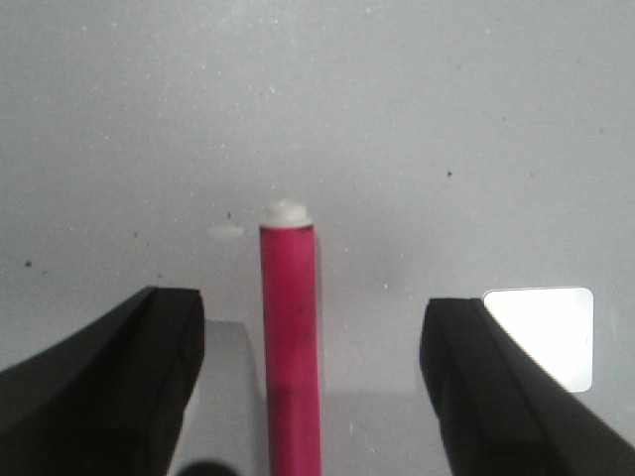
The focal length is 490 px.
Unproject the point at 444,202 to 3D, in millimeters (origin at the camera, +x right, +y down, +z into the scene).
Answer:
(39, -4, 151)

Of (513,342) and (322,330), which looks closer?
(513,342)

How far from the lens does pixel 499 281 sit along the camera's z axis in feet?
0.502

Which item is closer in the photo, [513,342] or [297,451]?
[513,342]

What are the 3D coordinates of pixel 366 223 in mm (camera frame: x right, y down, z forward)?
(15, 2, 152)

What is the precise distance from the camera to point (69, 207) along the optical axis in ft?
0.503

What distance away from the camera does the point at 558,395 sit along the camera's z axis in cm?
7.9

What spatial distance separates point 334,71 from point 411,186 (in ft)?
0.139

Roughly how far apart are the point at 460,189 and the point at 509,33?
4.9 cm

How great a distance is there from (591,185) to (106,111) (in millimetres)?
151

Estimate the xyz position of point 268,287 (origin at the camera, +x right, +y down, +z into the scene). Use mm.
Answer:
(-15, 21, 147)

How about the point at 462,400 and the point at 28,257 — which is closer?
the point at 462,400

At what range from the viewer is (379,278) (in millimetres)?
153

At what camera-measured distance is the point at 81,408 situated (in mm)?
73

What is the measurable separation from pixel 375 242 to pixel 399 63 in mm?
55

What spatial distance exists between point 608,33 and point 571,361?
101 mm

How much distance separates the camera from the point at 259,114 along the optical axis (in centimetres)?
15.0

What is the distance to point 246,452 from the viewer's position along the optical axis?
15.9 cm

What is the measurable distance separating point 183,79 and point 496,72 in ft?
0.313

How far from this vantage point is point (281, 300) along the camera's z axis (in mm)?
144

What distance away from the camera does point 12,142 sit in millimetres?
152
